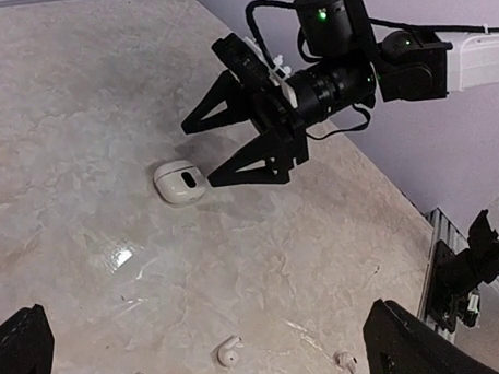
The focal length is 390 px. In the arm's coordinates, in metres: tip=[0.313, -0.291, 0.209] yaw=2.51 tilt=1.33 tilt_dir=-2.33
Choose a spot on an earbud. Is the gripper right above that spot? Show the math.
Earbud: pixel (228, 358)
Going straight down, the gripper lands: below the image
Gap right in the image ≈ 0.123 m
Gap up in the image ≈ 0.060 m
Image right, in the arm's axes = (cos(yaw), sin(yaw)) = (cos(2.51), sin(2.51)) = (-0.807, 0.590)
Image up, in the arm's axes = (-sin(yaw), cos(yaw)) = (-0.590, -0.807)
Move = gap right × image right + gap up × image up = 0.123 × (-0.807, 0.590) + 0.060 × (-0.590, -0.807) = (-0.135, 0.024) m
New position = tip + move = (0.313, -0.291) + (-0.135, 0.024) = (0.178, -0.267) m
Distance to move = √((-0.135)² + 0.024²) = 0.137 m
Lined up (within 0.02 m)? 0.137 ≥ 0.02, so no
